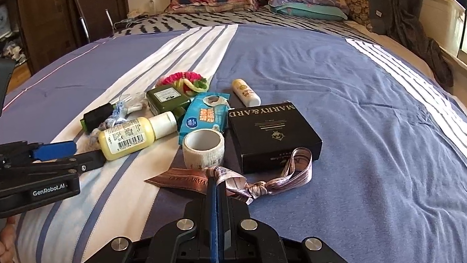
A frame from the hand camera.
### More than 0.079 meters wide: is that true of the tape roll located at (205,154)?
no

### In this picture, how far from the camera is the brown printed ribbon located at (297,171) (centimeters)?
15 centimeters

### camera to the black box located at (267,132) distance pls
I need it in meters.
0.17 meters

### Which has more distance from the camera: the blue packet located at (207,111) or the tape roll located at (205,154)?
the blue packet

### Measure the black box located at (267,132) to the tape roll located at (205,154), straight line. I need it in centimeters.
6 centimeters

